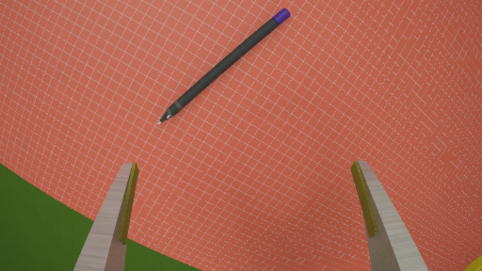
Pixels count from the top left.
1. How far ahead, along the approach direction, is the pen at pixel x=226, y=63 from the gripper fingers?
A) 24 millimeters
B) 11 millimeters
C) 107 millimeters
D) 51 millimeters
C
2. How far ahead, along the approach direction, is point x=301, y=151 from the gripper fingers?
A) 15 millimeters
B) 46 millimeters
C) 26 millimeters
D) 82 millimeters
D
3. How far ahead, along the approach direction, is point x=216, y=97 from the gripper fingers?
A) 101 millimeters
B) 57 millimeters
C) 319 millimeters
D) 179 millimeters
A
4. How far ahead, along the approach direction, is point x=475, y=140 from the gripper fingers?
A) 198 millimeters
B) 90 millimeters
B
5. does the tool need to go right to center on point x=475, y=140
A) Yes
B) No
A
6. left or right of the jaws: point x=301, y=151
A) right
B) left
A
